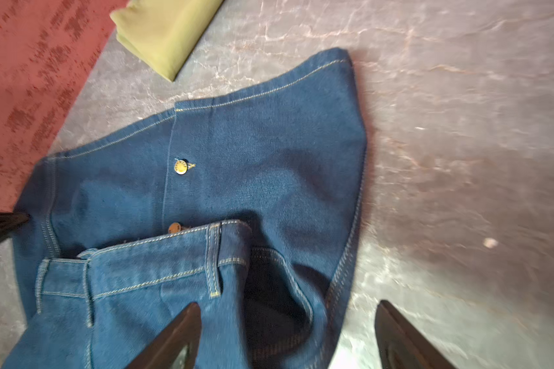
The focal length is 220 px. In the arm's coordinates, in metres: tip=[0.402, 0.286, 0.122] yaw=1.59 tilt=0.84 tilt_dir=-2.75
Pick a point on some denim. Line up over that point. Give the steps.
Denim: at (265, 200)
Where the gripper would land: (326, 293)
Error right in the image ≈ -0.055 m
Error up in the image ≈ 0.076 m
Image right, in the arm's axes = (cos(yaw), sin(yaw)) = (cos(1.59), sin(1.59)) = (-0.019, 1.000)
Image up, in the arm's axes = (-sin(yaw), cos(yaw)) = (-1.000, -0.019)
Move = error right × image right + error up × image up = -0.055 × (-0.019, 1.000) + 0.076 × (-1.000, -0.019) = (-0.075, -0.056) m
New position = tip + move = (0.402, 0.286) + (-0.075, -0.056) = (0.327, 0.230) m
Distance to move = √((-0.075)² + (-0.056)²) = 0.094 m
Lined up to begin with (within 0.02 m)? 0.094 ≥ 0.02, so no
